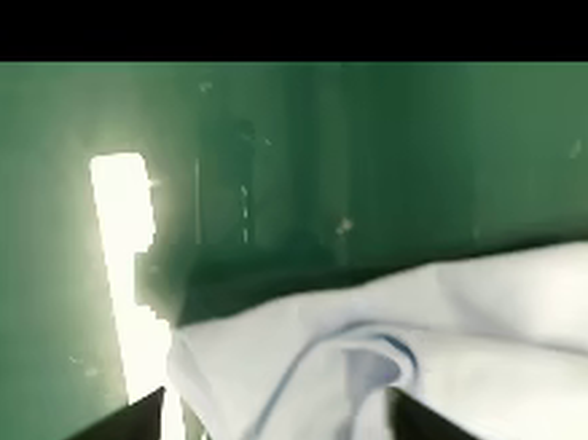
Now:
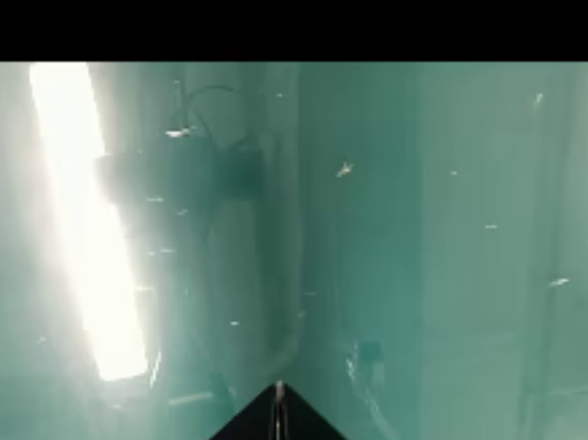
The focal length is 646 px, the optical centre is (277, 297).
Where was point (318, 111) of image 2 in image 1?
[308, 155]
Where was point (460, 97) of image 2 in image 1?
[475, 142]
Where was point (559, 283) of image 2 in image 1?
out of view
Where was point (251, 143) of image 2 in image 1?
[230, 190]
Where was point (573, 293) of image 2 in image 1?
out of view
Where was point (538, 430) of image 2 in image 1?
out of view
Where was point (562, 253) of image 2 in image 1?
out of view
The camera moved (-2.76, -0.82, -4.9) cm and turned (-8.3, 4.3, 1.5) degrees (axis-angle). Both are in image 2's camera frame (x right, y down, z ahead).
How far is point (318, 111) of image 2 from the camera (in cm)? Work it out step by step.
Same point in image 1: (308, 155)
Lens distortion: small
Without the rotation = (308, 155) rotated by (8.3, -4.3, -1.5) degrees = (255, 53)
Disparity in x = 255 - 318 = -63 px
Pixels from centre = 255 - 277 = -22 px
Depth = (focal length · move right - pixels from centre · move ahead) / disparity = (646 · (-2.76) - (-22) · (-4.9)) / (-63) = (-1782.96 - 107.8) / (-63) = -1890.76 / (-63) = 30.0 cm
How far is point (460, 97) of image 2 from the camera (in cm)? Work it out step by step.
Same point in image 1: (475, 142)
Lens distortion: small
Without the rotation = (475, 142) rotated by (8.3, -4.3, -1.5) degrees = (426, 38)
Disparity in y = 38 - 97 = -59 px
Pixels from centre = 38 - 297 = -259 px
Depth = (focal length · move down - pixels from centre · move ahead) / disparity = (646 · (-0.82) - (-259) · (-4.9)) / (-59) = (-529.72 - 1269.1) / (-59) = -1798.82 / (-59) = 30.5 cm
